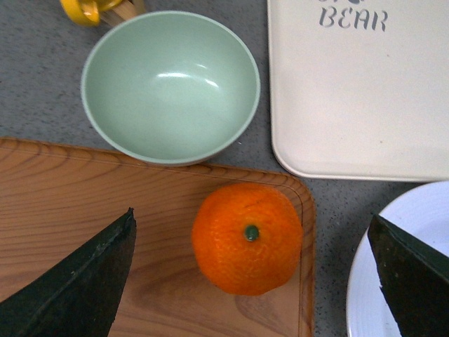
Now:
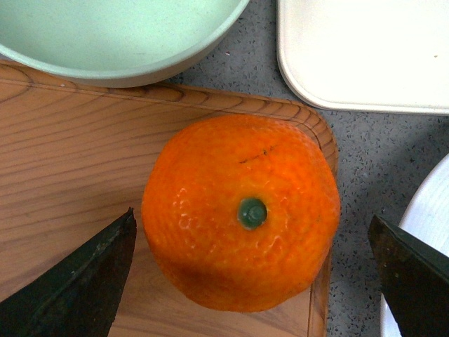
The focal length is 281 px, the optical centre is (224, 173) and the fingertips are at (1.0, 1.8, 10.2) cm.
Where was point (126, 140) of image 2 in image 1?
[176, 197]
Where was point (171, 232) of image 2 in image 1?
[209, 243]
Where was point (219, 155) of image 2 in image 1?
[234, 203]
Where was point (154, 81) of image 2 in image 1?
[196, 164]
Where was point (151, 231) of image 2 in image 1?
[198, 244]
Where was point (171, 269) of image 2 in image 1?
[209, 263]
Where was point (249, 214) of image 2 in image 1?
[250, 233]
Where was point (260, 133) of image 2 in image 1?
[255, 192]
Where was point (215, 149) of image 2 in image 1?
[232, 200]
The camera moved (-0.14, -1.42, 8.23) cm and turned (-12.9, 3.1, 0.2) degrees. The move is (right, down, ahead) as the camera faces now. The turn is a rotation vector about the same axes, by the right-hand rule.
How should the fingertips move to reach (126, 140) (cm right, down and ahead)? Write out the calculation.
Match in image 1: (176, 197)
Lens distortion: small
Without the rotation = (176, 197) rotated by (12.9, -3.1, -0.2) degrees = (160, 134)
Shift in x = 160 - 126 = 34 px
Pixels from centre = 160 - 224 = -64 px
Depth = (focal length · move right - pixels from centre · move ahead) / shift = (281 · (-0.14) - (-64) · 8.23) / 34 = (-39.34 - (-526.72)) / 34 = 487.38 / 34 = 14.3 cm
Right of the camera = (x - centre x) · depth / focal length = (126 - 224) · 14.3 / 281 = -5.0 cm
Down from the camera = (y - centre y) · depth / focal length = (140 - 173) · 14.3 / 281 = -1.7 cm
From the fingertips = (right, down, depth) - fingertips = (-5.0, -1.7, 14.3) - (1.0, 1.8, 10.2) = (-6.0, -3.5, 4.1) cm
Is that point where the fingertips would close? no
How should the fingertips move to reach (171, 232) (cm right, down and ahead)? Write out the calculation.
Match in image 1: (209, 243)
Lens distortion: small
Without the rotation = (209, 243) rotated by (12.9, -3.1, -0.2) degrees = (194, 179)
Shift in y = 179 - 232 = -53 px
Pixels from centre = 179 - 173 = 6 px
Depth = (focal length · move down - pixels from centre · move ahead) / shift = (281 · (-1.42) - 6 · 8.23) / (-53) = (-399.02 - 49.38) / (-53) = -448.4 / (-53) = 8.5 cm
Right of the camera = (x - centre x) · depth / focal length = (171 - 224) · 8.5 / 281 = -1.6 cm
Down from the camera = (y - centre y) · depth / focal length = (232 - 173) · 8.5 / 281 = 1.8 cm
From the fingertips = (right, down, depth) - fingertips = (-1.6, 1.8, 8.5) - (1.0, 1.8, 10.2) = (-2.6, 0.0, -1.7) cm
Is that point where the fingertips would close? maybe
